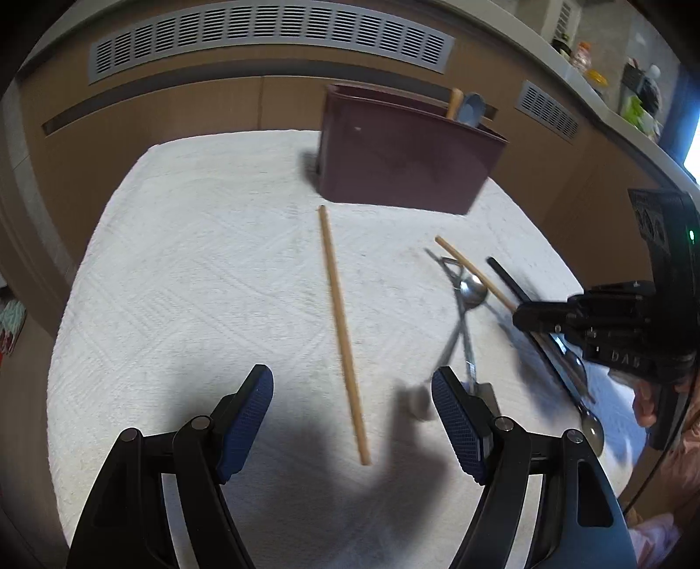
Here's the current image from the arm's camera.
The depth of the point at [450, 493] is 11.2 centimeters.
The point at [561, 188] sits 60.5 centimeters from the camera.
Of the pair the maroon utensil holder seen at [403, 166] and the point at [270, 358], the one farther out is the maroon utensil holder seen at [403, 166].
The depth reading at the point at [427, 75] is 32.8 centimeters.
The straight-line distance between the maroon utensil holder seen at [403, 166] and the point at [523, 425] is 23.6 centimeters.
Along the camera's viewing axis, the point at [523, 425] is 14.3 centimeters out.
